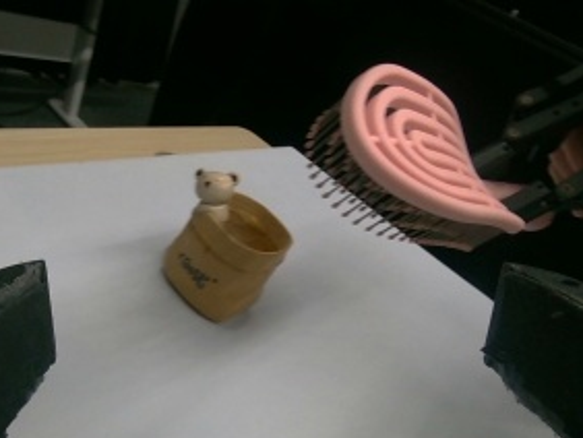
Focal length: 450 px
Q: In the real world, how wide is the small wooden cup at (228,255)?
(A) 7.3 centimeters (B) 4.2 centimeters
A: (A) 7.3 centimeters
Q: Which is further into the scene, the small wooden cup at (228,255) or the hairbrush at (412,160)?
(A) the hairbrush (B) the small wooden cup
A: (B) the small wooden cup
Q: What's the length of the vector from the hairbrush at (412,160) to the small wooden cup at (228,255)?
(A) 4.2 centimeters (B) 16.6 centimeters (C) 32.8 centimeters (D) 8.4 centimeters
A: (B) 16.6 centimeters
